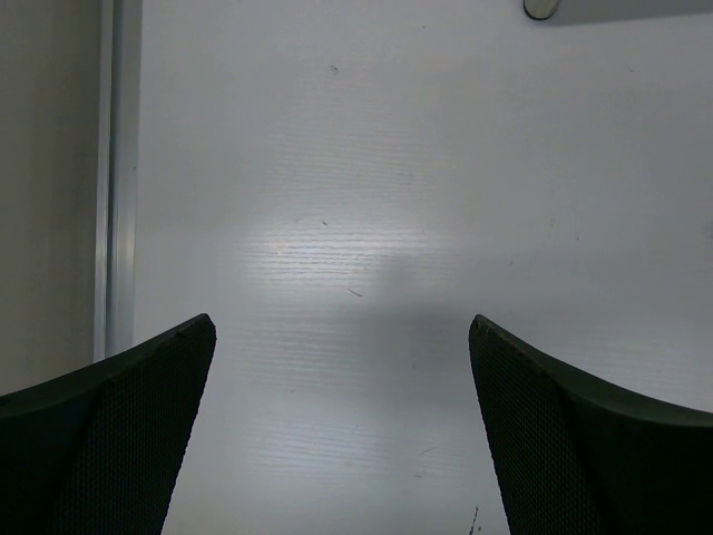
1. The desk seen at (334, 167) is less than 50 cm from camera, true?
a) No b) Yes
b) Yes
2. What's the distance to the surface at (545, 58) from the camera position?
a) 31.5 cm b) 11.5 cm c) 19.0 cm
a) 31.5 cm
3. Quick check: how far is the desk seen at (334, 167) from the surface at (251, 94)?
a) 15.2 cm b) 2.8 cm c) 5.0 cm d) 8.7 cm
d) 8.7 cm
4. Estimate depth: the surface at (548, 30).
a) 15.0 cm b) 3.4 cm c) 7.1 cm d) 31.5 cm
d) 31.5 cm
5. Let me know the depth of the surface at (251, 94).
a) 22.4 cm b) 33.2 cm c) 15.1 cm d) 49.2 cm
b) 33.2 cm
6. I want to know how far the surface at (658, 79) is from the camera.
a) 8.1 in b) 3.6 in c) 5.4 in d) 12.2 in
d) 12.2 in
